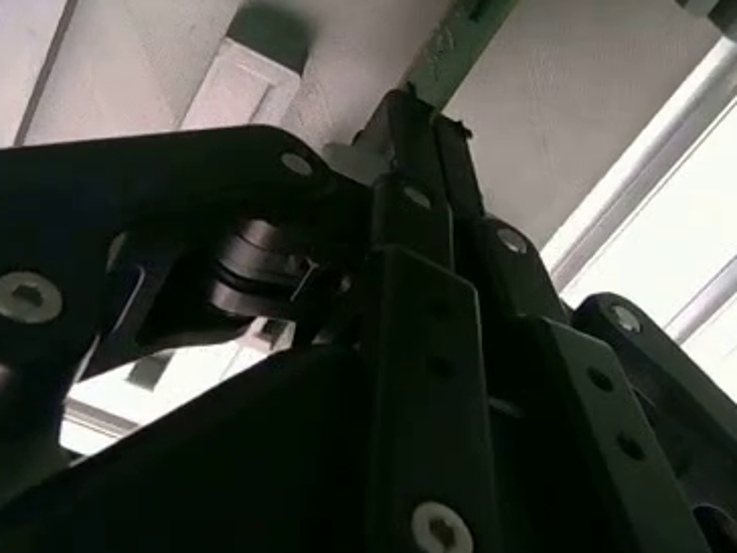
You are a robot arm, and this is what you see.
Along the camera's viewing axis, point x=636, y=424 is 92 mm out.
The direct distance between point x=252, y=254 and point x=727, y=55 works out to 121 mm.
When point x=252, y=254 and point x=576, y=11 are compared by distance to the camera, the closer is point x=252, y=254.
